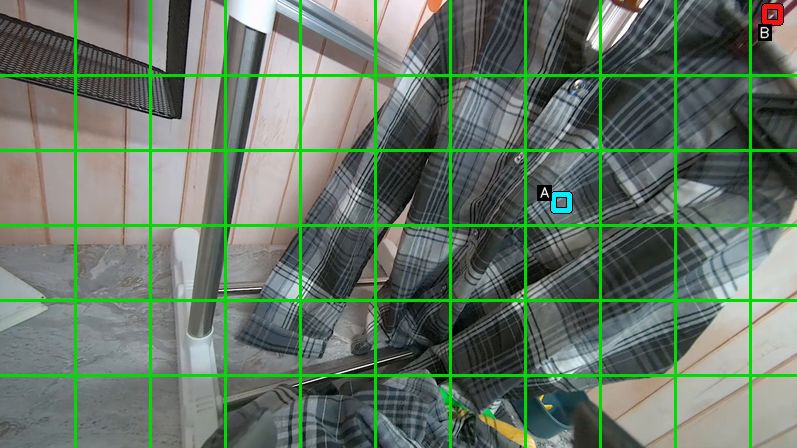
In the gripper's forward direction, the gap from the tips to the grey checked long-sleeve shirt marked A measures 253 millimeters.
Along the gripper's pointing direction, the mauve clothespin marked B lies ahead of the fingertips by 201 millimeters.
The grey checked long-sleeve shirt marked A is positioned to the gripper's right.
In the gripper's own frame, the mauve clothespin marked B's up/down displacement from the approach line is 128 millimeters up.
